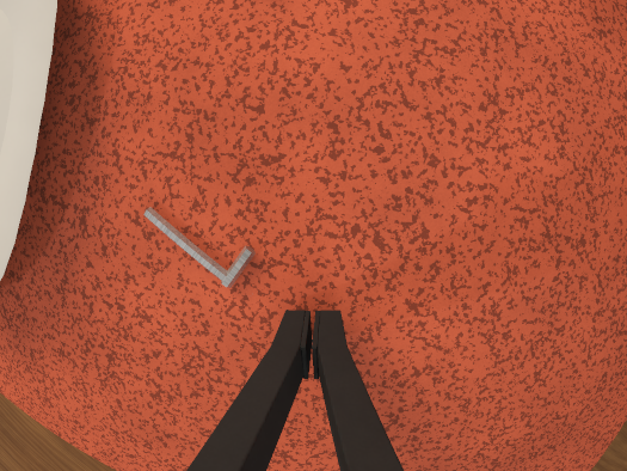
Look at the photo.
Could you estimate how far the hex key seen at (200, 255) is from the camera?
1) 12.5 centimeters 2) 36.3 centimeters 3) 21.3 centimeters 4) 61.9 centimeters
1
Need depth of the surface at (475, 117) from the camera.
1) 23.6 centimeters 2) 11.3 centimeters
2
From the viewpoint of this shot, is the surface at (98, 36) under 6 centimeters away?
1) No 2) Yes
1
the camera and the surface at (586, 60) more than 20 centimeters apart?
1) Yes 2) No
2
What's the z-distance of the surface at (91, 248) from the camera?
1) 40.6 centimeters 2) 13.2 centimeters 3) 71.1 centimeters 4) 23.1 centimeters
2
